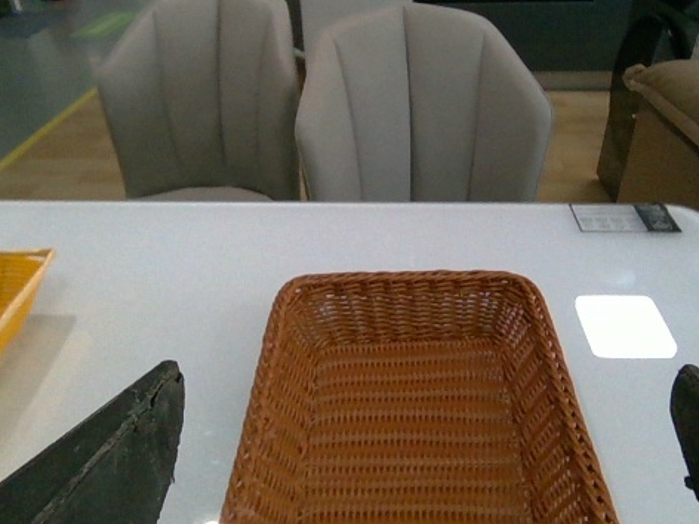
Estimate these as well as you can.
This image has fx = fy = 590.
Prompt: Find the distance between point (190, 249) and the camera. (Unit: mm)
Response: 750 millimeters.

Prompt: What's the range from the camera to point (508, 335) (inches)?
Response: 21.5 inches.

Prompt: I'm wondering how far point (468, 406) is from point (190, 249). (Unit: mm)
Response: 412 millimeters.

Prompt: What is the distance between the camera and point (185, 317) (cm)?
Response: 63.7 centimeters.

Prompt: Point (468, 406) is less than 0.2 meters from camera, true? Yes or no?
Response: No.

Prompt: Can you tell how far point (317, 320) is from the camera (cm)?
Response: 56.6 centimeters.

